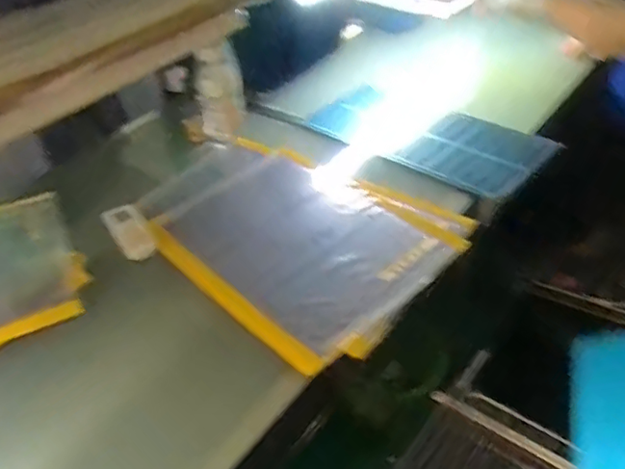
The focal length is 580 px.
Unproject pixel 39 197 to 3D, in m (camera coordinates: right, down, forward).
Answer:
(-0.512, -0.069, 1.088)

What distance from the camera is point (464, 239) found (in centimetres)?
98.6

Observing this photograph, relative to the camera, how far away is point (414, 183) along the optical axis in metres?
1.142

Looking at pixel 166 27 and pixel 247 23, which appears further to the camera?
pixel 247 23

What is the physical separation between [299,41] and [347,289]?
75.9 centimetres

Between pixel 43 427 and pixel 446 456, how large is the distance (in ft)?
1.826

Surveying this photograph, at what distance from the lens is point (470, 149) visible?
3.960 feet

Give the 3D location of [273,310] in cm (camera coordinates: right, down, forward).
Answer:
(-6.2, 11.9, 90.5)

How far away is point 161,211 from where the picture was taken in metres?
1.067

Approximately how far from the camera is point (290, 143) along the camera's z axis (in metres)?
1.597

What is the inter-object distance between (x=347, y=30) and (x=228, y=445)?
1.192 meters

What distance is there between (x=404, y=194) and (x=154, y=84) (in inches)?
25.45

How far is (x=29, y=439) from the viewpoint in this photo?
805mm

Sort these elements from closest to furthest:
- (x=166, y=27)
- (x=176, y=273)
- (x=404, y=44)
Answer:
(x=176, y=273) < (x=166, y=27) < (x=404, y=44)

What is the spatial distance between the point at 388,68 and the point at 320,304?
1086 mm

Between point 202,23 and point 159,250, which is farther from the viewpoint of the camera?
point 202,23

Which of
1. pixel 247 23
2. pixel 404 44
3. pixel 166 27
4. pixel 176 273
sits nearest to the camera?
pixel 176 273

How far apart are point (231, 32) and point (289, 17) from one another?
0.732 ft

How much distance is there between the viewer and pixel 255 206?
1.075 metres

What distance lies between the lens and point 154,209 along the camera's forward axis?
3.553 ft

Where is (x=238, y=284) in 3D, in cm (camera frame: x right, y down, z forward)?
(-12.1, 8.2, 95.1)

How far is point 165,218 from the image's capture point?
103.9cm

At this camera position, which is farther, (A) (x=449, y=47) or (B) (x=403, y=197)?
(A) (x=449, y=47)
